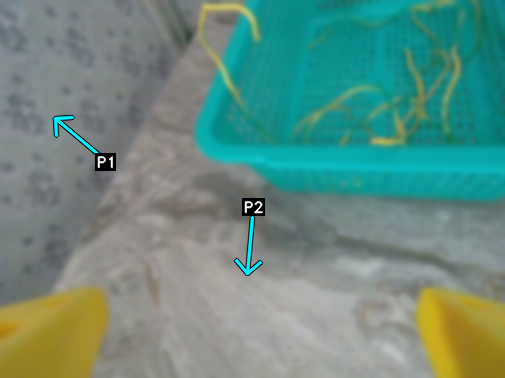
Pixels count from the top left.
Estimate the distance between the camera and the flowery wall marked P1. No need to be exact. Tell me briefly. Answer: Around 37 cm.
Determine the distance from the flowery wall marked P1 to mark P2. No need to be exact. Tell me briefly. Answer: They're about 30 cm apart.
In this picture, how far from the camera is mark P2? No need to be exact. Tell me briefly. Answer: 27 cm, roughly.
